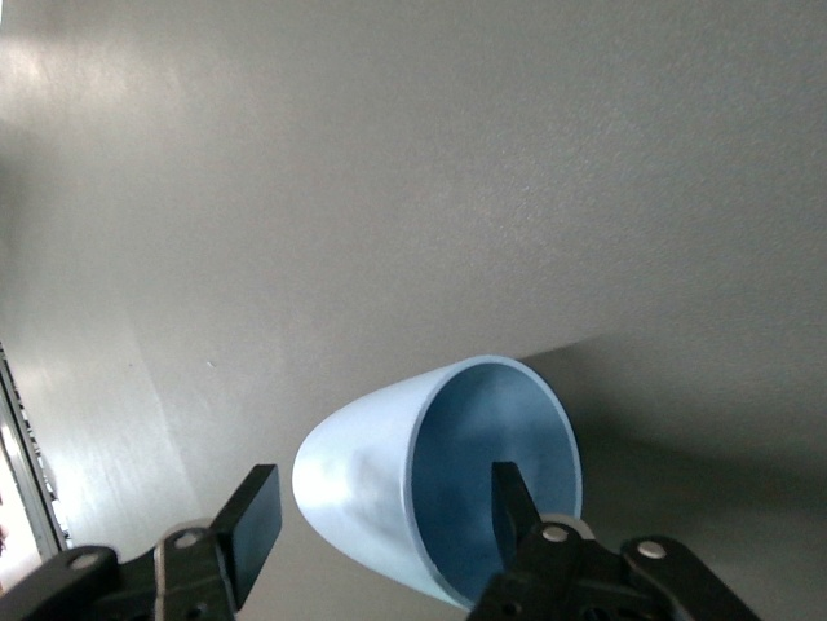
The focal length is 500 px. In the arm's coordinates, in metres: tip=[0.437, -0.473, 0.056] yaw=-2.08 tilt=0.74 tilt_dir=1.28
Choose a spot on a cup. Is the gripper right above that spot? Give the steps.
Cup: pixel (392, 472)
Where the gripper would land: (386, 505)
Gap right in the image ≈ 0.015 m
Gap up in the image ≈ 0.023 m
Image right, in the arm's axes = (cos(yaw), sin(yaw)) = (cos(-2.08), sin(-2.08)) = (-0.487, -0.873)
Image up, in the arm's axes = (-sin(yaw), cos(yaw)) = (0.873, -0.487)
Move = gap right × image right + gap up × image up = 0.015 × (-0.487, -0.873) + 0.023 × (0.873, -0.487) = (0.013, -0.024) m
New position = tip + move = (0.437, -0.473) + (0.013, -0.024) = (0.450, -0.497) m
Distance to move = √(0.013² + (-0.024)²) = 0.027 m
Lined up (within 0.02 m)? 0.027 ≥ 0.02, so no
